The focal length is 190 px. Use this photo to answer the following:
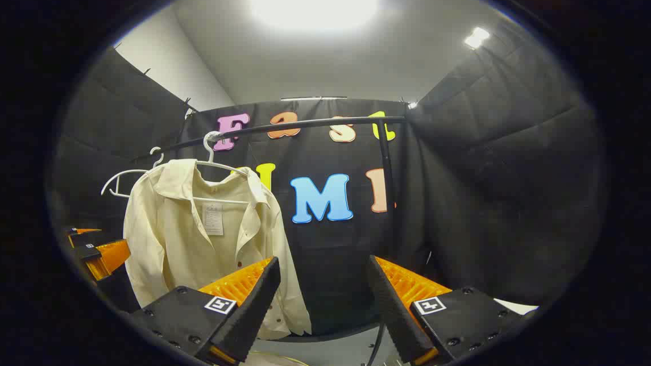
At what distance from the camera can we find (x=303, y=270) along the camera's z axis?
0.847 metres

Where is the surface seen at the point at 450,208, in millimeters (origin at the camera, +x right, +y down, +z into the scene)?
(605, 140, 726)

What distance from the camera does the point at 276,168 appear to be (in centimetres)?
103.4

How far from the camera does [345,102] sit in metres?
1.192

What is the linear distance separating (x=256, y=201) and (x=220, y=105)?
2657 mm

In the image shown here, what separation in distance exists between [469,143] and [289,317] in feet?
3.361

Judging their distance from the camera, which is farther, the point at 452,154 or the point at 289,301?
the point at 452,154

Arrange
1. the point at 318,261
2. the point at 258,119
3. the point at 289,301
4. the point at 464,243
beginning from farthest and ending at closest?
the point at 258,119 → the point at 318,261 → the point at 464,243 → the point at 289,301

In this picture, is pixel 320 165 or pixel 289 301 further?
pixel 320 165

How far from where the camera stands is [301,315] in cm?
44.3

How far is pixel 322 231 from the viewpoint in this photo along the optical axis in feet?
3.027

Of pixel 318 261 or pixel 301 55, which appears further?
pixel 301 55

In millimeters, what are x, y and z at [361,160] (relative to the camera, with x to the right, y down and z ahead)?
(215, -150, 1050)

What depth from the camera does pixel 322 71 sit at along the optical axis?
1.995 meters

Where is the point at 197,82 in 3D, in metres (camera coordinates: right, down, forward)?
(-1.612, -1.430, 1.495)

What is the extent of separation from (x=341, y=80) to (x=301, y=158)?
6.164ft

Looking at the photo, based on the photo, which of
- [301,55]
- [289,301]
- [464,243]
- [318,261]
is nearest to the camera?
[289,301]

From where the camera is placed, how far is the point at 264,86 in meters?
2.193

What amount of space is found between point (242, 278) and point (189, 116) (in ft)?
5.160

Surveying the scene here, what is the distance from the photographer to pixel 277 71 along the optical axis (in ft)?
6.300

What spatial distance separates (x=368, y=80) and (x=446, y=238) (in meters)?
2.404

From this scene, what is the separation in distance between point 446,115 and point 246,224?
1006 millimetres

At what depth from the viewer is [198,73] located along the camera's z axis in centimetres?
143.9
